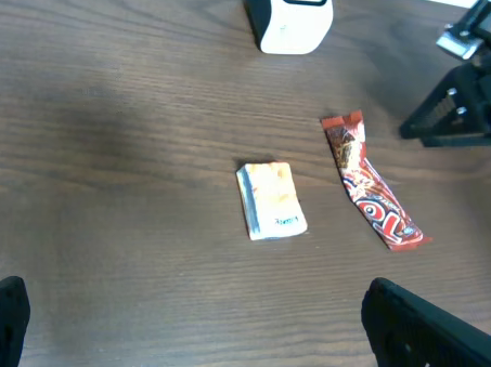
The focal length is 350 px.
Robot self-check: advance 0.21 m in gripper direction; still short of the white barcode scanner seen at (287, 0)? yes
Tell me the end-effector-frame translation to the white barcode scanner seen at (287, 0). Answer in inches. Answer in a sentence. Using the gripper's own axes, the move from the fingertips to the white barcode scanner seen at (287, 0) is 4.2 in right, 2.9 in up and 15.1 in forward.
